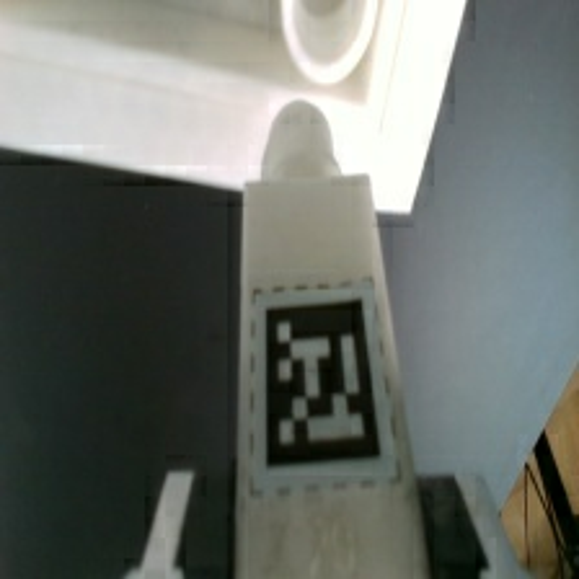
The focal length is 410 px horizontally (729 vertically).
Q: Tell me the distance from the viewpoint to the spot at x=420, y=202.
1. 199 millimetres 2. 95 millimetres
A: 1. 199 millimetres
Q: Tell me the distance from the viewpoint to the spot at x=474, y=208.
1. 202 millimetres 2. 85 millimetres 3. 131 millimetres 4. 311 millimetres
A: 1. 202 millimetres
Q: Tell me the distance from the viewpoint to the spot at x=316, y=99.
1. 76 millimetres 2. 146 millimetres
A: 2. 146 millimetres
